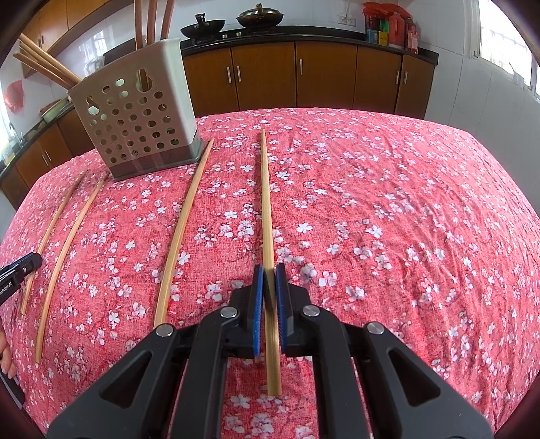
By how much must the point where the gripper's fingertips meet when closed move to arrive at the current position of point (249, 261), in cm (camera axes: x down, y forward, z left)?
(-0.9, 0.6, 1.5)

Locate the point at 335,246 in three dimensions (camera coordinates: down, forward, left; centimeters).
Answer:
(1.9, 13.8, -4.6)

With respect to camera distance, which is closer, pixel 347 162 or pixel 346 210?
pixel 346 210

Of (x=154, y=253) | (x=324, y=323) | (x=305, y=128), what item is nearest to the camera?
(x=324, y=323)

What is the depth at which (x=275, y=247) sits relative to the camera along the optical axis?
0.462 feet

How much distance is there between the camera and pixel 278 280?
0.102m

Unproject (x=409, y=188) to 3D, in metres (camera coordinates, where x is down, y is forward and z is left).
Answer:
(-0.031, 0.174, -0.140)

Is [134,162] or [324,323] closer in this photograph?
[324,323]

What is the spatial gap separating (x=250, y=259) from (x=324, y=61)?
1350 mm

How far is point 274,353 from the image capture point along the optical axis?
0.094m

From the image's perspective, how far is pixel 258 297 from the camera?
0.294 feet

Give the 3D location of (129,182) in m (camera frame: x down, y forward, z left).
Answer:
(-0.045, 0.209, 0.171)

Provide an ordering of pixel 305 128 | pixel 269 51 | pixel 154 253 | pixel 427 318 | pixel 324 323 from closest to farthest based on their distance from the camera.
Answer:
pixel 324 323 → pixel 427 318 → pixel 154 253 → pixel 305 128 → pixel 269 51

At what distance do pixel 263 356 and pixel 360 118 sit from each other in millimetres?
338

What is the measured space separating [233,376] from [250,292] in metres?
0.052

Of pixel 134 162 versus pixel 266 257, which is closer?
pixel 266 257

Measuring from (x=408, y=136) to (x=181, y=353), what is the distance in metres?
0.358

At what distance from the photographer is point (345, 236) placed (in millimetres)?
143

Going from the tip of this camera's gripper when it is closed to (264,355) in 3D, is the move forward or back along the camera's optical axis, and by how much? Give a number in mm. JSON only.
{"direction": "back", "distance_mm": 33}

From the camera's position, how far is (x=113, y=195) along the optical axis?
19.5 centimetres

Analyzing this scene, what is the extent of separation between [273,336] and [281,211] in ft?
0.303

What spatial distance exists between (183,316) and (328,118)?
0.998ft

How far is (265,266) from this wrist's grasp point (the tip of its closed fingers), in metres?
0.008

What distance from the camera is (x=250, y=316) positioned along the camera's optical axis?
0.077 m

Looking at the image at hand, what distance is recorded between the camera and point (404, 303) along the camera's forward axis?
0.105m

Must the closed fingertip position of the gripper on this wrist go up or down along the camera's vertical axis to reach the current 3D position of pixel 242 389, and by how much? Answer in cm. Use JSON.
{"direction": "down", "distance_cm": 5.4}

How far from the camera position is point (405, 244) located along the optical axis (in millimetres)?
133
